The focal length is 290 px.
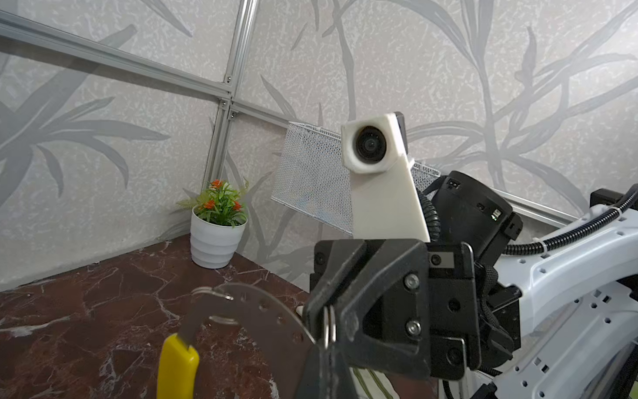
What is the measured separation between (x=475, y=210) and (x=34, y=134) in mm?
657

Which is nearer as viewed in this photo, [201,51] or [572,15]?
[572,15]

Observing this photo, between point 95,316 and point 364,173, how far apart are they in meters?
0.540

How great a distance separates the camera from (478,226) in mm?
224

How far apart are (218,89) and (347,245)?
726mm

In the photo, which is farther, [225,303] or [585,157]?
[585,157]

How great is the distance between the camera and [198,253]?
704 mm

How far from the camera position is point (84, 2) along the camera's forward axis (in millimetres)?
485

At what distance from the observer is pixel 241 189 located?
860mm

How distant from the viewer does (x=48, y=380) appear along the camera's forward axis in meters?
0.390

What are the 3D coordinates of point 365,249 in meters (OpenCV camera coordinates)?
(0.027, 0.027, 0.170)

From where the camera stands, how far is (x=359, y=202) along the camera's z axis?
7.50 inches

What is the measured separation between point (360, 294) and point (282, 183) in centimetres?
64.6

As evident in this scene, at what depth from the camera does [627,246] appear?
285 mm

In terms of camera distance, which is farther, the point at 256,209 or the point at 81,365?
the point at 256,209

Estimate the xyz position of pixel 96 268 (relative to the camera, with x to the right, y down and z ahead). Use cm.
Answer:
(-44.5, 12.8, 60.0)

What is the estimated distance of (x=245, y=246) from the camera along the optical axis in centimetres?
88.4

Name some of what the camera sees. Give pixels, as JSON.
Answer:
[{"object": "keyring", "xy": [262, 318]}]
